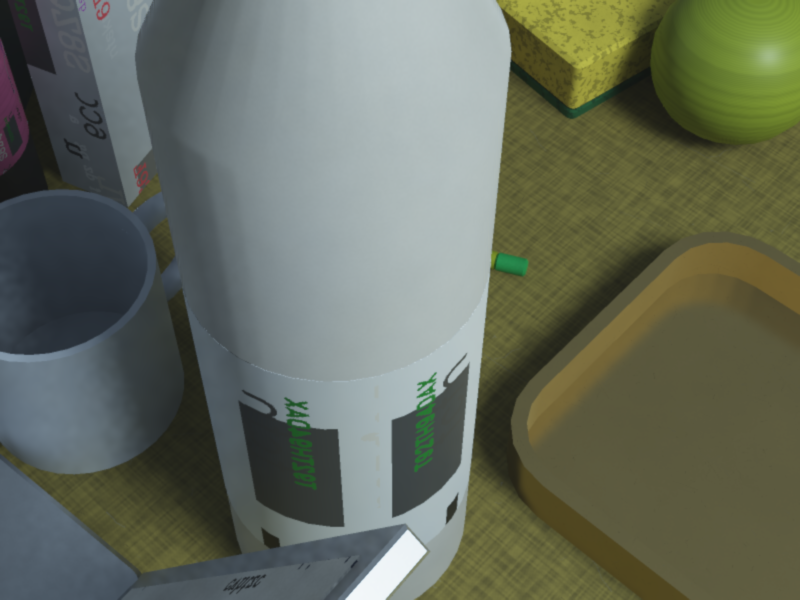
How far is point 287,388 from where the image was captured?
0.337 metres

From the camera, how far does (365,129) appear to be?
0.266 m

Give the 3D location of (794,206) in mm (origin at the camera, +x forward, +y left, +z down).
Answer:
(576, -180, -43)

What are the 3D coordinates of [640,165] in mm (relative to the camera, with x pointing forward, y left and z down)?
(591, -113, -63)

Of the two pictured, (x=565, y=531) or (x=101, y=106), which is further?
(x=101, y=106)

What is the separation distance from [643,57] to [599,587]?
0.271 metres

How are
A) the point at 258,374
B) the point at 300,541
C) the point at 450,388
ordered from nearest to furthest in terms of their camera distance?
the point at 258,374, the point at 450,388, the point at 300,541

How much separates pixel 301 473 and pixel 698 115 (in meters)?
0.285

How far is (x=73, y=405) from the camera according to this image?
17.84 inches

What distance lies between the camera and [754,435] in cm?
49.9

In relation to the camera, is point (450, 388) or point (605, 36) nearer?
point (450, 388)

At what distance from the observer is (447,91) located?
273mm

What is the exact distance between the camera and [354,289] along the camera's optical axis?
0.301 m

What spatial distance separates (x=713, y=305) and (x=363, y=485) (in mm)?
222

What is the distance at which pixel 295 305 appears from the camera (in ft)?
1.005

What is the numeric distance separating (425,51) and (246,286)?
0.076m

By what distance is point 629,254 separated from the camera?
0.558 meters
